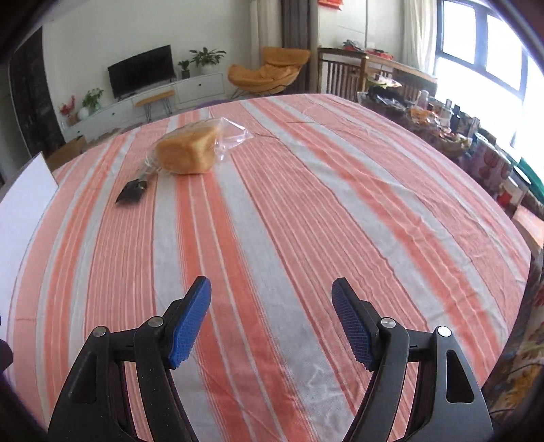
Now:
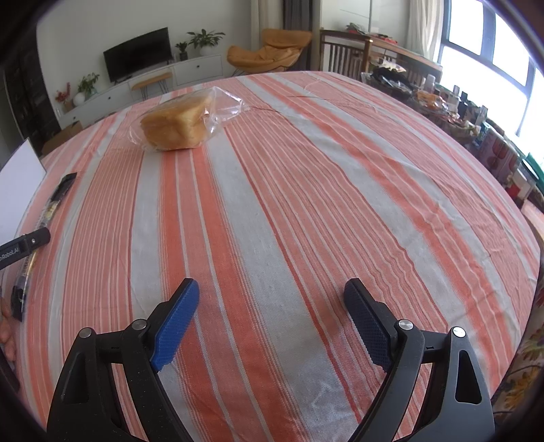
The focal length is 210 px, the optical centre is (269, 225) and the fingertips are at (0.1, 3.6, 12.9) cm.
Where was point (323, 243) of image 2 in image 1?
[316, 255]
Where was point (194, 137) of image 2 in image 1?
[205, 163]
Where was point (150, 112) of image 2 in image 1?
[164, 139]
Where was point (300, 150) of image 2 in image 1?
[297, 175]
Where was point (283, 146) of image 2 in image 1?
[283, 172]
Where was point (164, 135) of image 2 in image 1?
[178, 160]
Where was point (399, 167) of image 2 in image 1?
[386, 187]
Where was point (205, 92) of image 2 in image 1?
[214, 123]
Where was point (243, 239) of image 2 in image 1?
[250, 252]
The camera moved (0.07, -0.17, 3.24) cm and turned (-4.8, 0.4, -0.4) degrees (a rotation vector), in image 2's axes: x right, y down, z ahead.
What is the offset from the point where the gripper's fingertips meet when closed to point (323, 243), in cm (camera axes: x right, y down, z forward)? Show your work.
Match in image 1: (316, 255)
Lens distortion: small
Without the rotation = (316, 255) rotated by (4.8, -0.4, 0.4) degrees = (314, 238)
Disparity in x = 314 - 323 = -9 px, too small to triangulate
Depth ~ 13.6 cm
Right of the camera = (x - centre x) * depth / focal length = (323 - 269) * 13.6 / 210 = 3.5 cm
Down from the camera = (y - centre y) * depth / focal length = (243 - 225) * 13.6 / 210 = 1.2 cm
From the fingertips = (right, down, depth) - fingertips = (3.5, 1.2, 13.6) - (0.1, 3.6, 12.9) = (3.4, -2.4, 0.7) cm
Would the fingertips close on that exact spot? no
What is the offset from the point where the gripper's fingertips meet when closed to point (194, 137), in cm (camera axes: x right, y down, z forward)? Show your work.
Match in image 1: (205, 163)
Lens distortion: too large to triangulate
Depth ~ 20.3 cm
Right of the camera ~ -8.0 cm
Down from the camera ~ -9.5 cm
From the fingertips = (right, down, depth) - fingertips = (-8.0, -9.5, 20.3) - (0.1, 3.6, 12.9) = (-8.1, -13.1, 7.4) cm
Would the fingertips close on that exact spot? no
